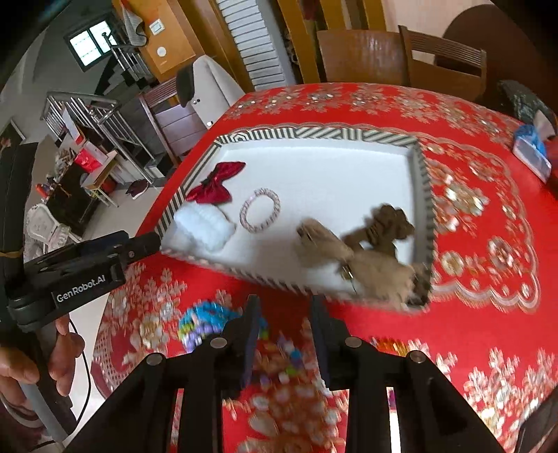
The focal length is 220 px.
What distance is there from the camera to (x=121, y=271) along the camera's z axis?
10.0 cm

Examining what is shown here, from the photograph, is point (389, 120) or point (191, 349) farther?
point (389, 120)

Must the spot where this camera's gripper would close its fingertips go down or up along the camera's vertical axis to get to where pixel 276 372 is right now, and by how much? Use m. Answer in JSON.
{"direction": "down", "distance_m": 0.078}

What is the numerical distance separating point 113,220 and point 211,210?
242.5cm

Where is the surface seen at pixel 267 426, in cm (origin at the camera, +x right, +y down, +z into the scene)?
(-1.3, 16.6, 14.8)

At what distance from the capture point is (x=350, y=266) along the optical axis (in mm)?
171

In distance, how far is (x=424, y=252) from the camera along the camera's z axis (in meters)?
0.166

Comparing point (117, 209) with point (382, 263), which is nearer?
point (382, 263)

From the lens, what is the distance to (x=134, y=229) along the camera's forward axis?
162.4 cm

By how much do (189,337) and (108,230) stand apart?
2.448 m

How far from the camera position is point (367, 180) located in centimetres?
24.5

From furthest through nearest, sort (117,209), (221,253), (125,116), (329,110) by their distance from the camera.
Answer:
(117,209)
(125,116)
(329,110)
(221,253)

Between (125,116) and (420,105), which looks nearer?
(420,105)

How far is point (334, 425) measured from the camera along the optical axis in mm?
136

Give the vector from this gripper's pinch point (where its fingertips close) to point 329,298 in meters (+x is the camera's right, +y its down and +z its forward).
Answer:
(0.044, 0.011, 0.064)

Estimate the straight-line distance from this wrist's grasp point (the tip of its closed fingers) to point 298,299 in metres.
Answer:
0.076

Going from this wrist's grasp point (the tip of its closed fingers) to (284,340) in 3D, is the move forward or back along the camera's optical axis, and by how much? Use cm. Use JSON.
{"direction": "forward", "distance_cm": 5.7}

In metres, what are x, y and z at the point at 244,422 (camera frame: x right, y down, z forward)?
(-0.035, 0.168, 0.154)

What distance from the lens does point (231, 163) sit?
1.034 ft

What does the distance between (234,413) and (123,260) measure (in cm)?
17.1

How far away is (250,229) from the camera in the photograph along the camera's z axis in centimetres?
25.2

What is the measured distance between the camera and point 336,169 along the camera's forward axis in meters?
0.266

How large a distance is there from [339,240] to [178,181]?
1.093 feet

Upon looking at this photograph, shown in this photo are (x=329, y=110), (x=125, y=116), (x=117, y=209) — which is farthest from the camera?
(x=117, y=209)

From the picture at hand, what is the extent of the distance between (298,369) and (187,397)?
0.475 ft

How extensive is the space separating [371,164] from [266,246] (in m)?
0.178

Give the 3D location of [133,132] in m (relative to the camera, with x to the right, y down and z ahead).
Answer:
(-1.424, -1.115, 1.493)
